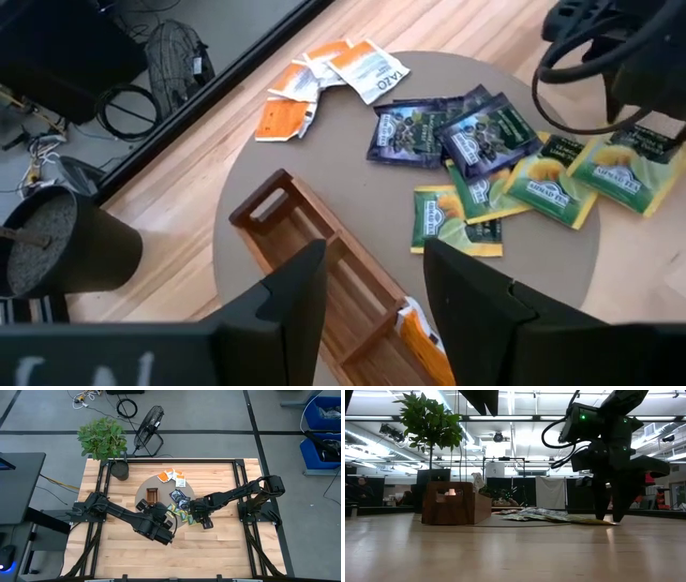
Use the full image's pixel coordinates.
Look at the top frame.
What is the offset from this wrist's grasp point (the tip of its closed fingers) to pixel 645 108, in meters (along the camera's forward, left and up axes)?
(0.093, -0.167, 0.071)

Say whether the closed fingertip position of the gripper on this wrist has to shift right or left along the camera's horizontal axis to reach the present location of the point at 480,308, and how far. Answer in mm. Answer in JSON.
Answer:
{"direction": "right", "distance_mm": 17}

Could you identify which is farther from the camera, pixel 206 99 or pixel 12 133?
pixel 12 133

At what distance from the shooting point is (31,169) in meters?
2.094

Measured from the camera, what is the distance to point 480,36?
379mm

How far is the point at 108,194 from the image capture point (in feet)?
1.572

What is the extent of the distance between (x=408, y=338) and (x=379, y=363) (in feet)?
0.122

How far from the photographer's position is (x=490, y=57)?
14.38 inches

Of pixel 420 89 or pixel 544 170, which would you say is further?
pixel 420 89

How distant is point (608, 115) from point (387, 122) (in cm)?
18.9

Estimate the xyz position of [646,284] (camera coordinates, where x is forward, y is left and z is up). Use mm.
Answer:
(250, -219, -65)

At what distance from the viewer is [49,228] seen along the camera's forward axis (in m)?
0.367

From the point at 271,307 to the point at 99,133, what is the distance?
2411 millimetres

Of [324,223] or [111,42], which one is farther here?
[111,42]

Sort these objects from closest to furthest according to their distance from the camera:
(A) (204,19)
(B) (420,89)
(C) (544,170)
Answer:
1. (C) (544,170)
2. (B) (420,89)
3. (A) (204,19)

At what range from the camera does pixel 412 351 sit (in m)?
0.272

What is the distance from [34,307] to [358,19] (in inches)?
21.62

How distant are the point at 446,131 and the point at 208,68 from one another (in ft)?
3.938

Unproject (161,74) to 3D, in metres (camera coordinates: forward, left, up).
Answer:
(1.190, 0.638, 0.420)

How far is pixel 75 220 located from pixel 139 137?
1679 mm

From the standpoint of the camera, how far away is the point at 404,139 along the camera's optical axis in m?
0.343

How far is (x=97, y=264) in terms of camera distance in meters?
0.367

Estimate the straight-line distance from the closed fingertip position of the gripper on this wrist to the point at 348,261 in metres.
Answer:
0.216

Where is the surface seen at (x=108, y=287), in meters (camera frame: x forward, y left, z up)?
(0.405, 0.279, -0.108)

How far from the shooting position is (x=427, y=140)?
334 millimetres

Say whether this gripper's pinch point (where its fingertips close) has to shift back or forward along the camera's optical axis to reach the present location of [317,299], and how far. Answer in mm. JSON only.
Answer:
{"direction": "back", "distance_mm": 24}

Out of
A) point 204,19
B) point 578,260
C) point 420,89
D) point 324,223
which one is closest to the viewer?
point 578,260
